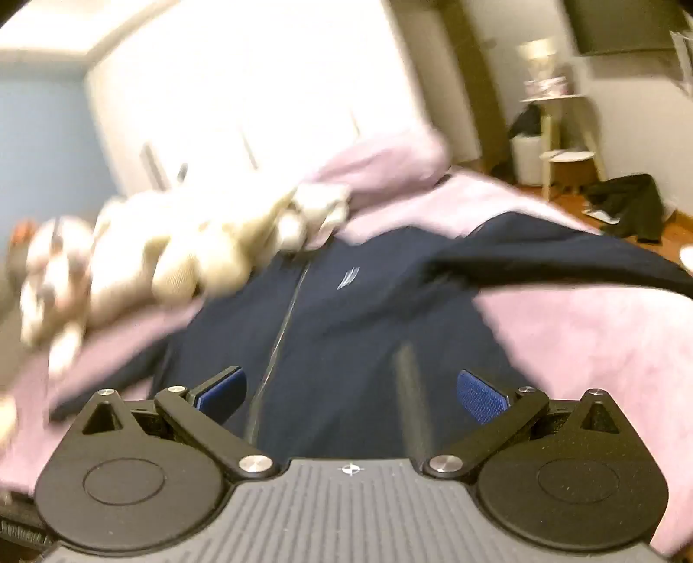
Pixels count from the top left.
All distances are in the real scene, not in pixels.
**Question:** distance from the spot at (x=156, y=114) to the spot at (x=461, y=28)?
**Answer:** Approximately 3.30m

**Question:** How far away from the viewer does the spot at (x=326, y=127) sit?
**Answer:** Approximately 2.15m

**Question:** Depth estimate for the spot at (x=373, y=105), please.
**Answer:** Approximately 2.08m

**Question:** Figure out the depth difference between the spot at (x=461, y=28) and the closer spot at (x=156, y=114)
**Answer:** Approximately 0.61m

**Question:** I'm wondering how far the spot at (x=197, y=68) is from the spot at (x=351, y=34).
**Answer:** Approximately 1.21m

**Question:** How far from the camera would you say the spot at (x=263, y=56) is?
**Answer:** Approximately 1.86m

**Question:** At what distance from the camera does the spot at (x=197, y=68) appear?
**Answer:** Approximately 1.84m

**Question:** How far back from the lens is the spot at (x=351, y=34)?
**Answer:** Approximately 1.82m

